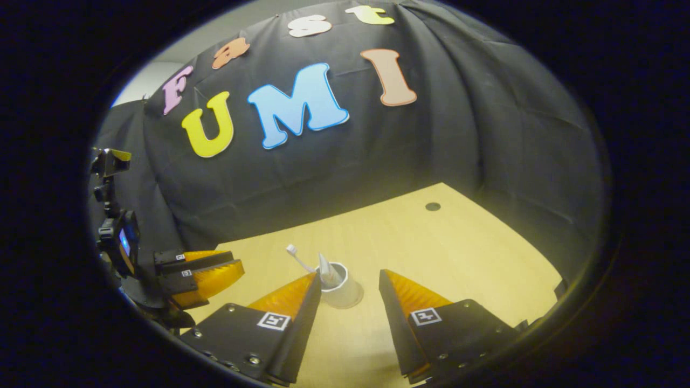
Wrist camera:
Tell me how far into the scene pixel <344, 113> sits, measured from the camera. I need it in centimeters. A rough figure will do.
Around 54 centimeters.

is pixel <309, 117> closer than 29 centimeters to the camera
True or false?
false

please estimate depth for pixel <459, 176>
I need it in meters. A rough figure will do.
Approximately 0.65 meters.

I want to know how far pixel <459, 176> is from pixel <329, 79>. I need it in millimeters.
About 694 millimeters apart.

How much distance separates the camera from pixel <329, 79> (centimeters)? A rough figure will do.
46 centimeters or so.

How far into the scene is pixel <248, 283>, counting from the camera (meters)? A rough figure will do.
Estimated at 0.48 meters.

